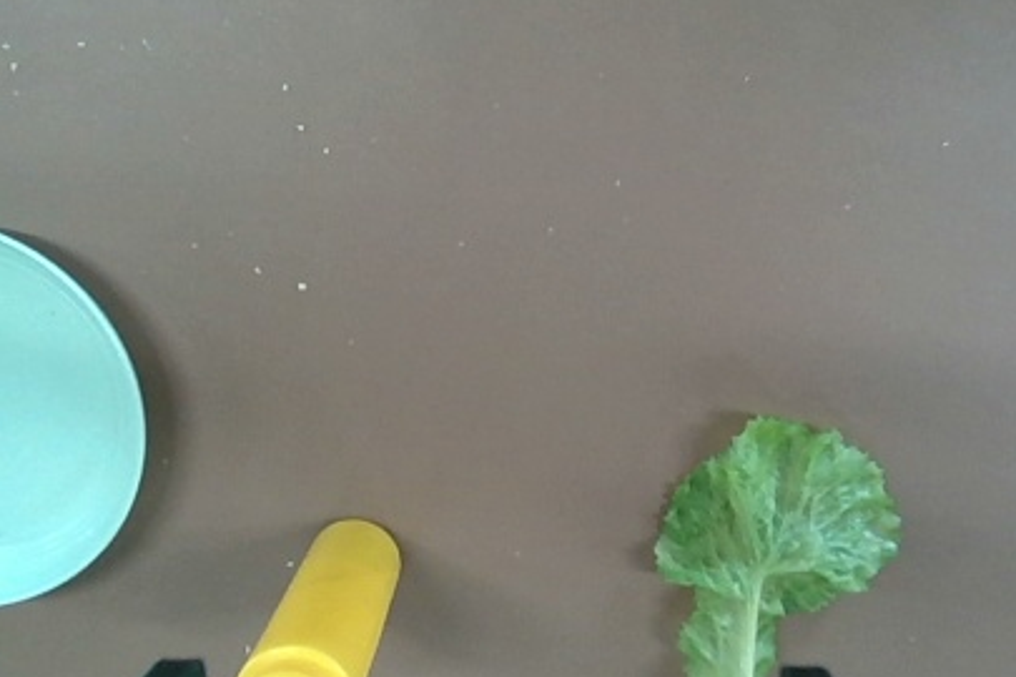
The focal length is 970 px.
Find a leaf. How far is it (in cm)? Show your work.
Position in the image: (773, 532)
Edges: (682, 665), (844, 439)
Size in the image = sqrt((844 - 682)^2 + (665 - 439)^2) = 278 px
Real size: about 14.5 cm
Distance = focal length * real size / size in the image = 970 * 14.5 / 278 = 50.6 cm
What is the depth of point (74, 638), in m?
0.52
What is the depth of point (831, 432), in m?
0.49
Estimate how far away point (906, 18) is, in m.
0.46
